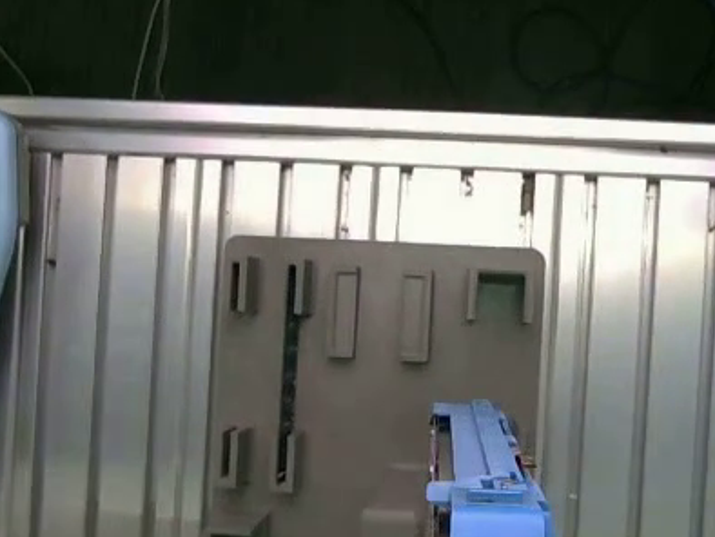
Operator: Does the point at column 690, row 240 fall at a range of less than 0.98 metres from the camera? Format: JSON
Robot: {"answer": true}
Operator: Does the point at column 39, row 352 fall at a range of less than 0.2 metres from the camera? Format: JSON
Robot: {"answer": false}
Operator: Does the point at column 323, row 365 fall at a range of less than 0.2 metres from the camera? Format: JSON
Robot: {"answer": false}
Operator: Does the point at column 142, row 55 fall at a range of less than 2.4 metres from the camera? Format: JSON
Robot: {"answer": true}
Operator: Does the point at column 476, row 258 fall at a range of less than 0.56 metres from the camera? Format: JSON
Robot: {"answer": true}
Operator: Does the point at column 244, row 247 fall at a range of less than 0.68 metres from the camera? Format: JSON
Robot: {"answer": true}
